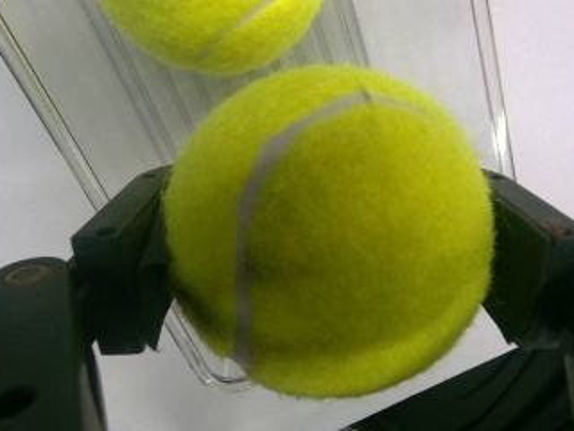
the yellow tennis ball at (325, 202) real width	2.1 inches.
the yellow tennis ball at (325, 202) distance from lens	2.0 inches.
